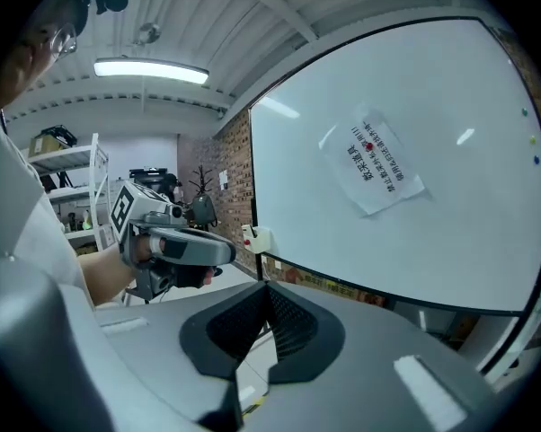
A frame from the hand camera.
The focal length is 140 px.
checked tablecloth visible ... No
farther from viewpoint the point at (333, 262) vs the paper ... The point at (333, 262)
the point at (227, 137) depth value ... 198 centimeters
